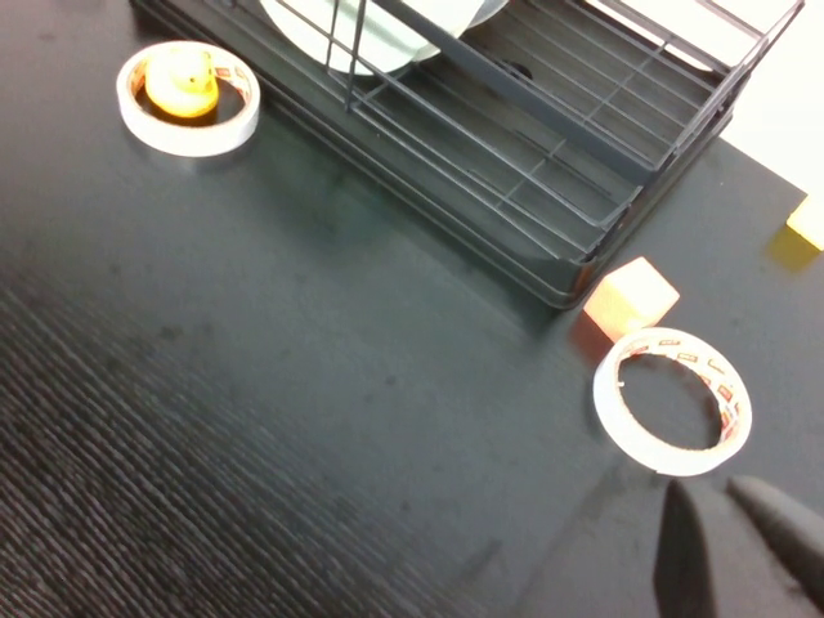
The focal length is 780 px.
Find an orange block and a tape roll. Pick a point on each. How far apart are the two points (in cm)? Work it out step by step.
Orange block: at (634, 296), depth ~ 49.9 cm
Tape roll: at (671, 460), depth ~ 46.3 cm
Difference in the image plane ~ 9.8 cm
Depth difference = 49.9 - 46.3 = 3.6 cm
Distance = sqrt(difference in the image plane**2 + depth difference**2) = sqrt(9.8**2 + 3.6**2) = 10.4 cm
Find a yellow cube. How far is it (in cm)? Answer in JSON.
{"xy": [805, 222], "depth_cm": 61.8}
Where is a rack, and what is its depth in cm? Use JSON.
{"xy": [554, 121], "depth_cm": 43.7}
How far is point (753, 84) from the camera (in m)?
0.660
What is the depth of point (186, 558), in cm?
39.3
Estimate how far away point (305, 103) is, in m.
0.564
